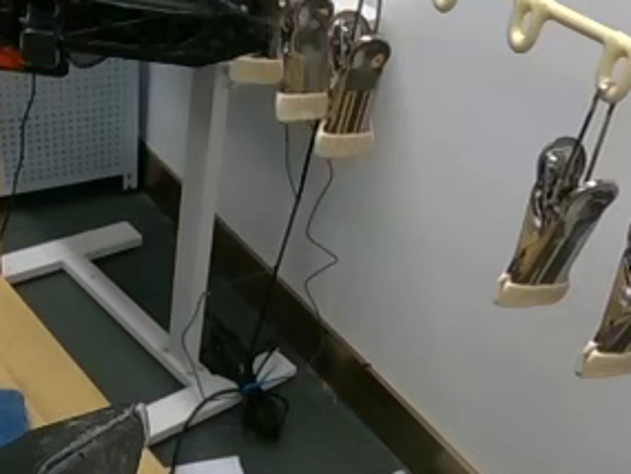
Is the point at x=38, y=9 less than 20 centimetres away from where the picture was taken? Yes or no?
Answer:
No.
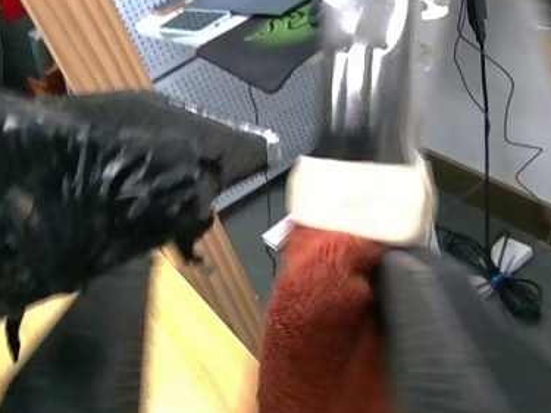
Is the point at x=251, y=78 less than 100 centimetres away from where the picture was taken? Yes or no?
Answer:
Yes.
